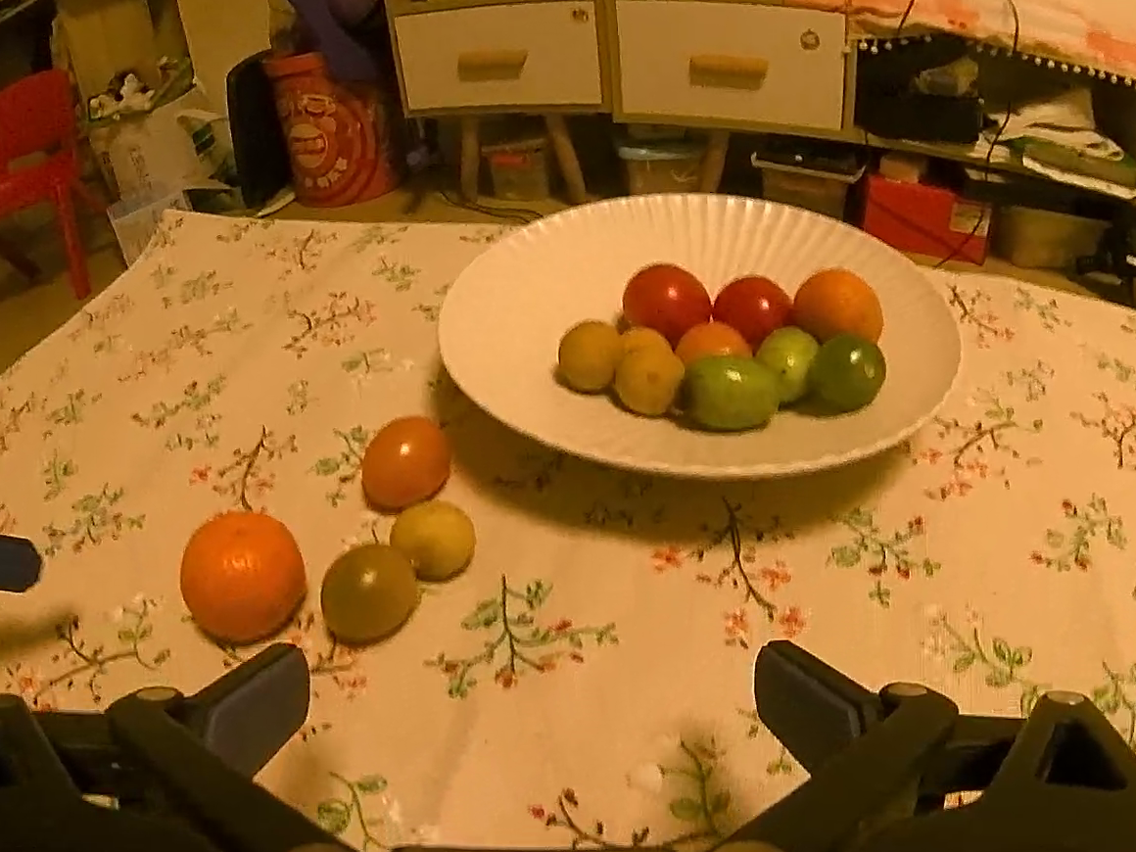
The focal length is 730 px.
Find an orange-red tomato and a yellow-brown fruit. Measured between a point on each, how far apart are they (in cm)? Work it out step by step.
Orange-red tomato: pixel (406, 462), depth ≈ 25.4 cm
Yellow-brown fruit: pixel (433, 540), depth ≈ 22.9 cm
Gap across the image ≈ 2.8 cm
Depth gap = 25.4 - 22.9 = 2.5 cm
Straight-line distance = √(gap across the image² + depth gap²) = √(2.8² + 2.5²) = 3.8 cm
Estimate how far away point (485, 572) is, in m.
0.237
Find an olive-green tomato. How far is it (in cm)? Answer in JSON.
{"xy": [368, 592], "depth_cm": 21.3}
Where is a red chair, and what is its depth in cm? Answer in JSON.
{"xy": [13, 160], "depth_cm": 126.4}
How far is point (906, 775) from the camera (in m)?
0.067
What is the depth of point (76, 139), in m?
1.304
